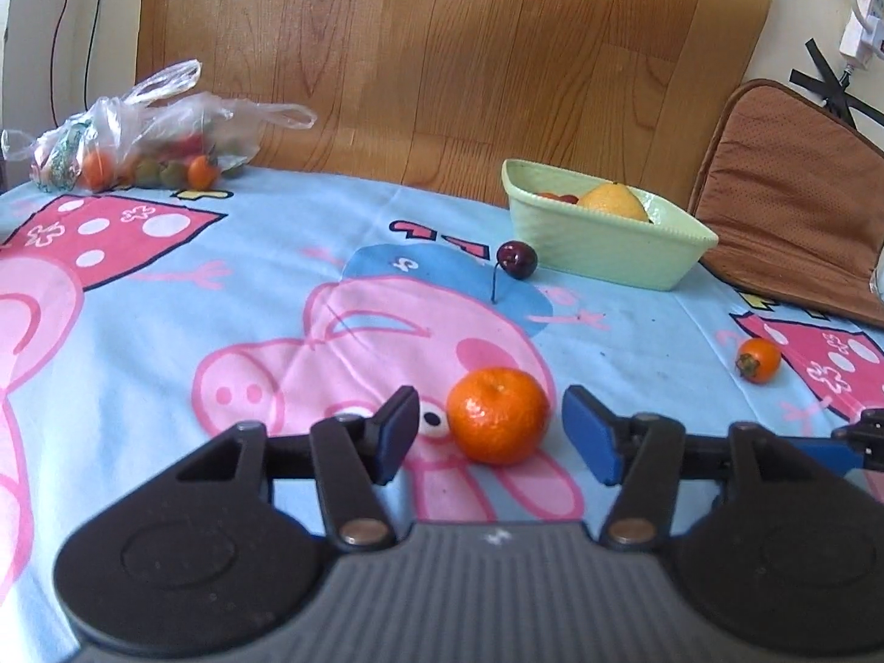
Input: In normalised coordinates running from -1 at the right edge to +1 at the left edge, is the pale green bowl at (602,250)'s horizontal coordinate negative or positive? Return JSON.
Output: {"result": "negative"}
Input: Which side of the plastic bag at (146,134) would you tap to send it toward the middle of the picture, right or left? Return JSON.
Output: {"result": "left"}
